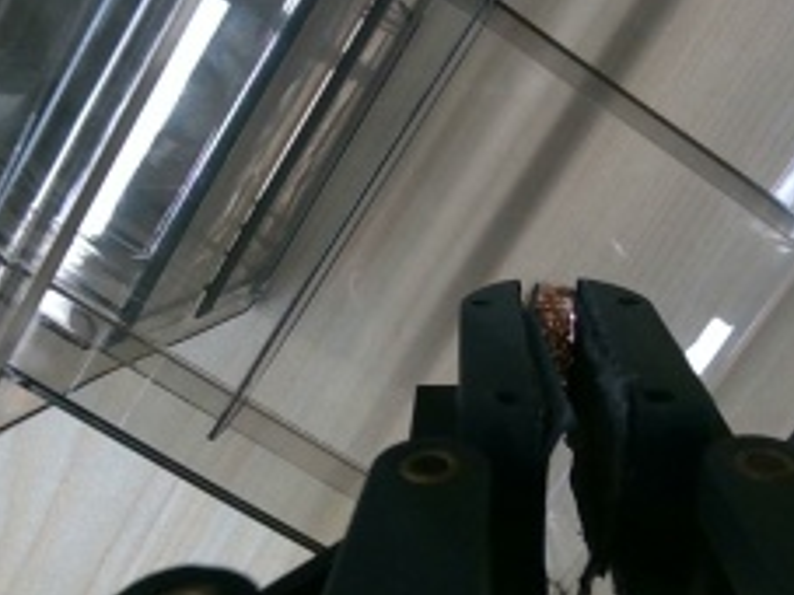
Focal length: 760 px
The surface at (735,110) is 0.0 centimeters above the tabletop.
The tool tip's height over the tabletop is 7.9 centimeters.
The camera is 19.0 centimeters above the tabletop.
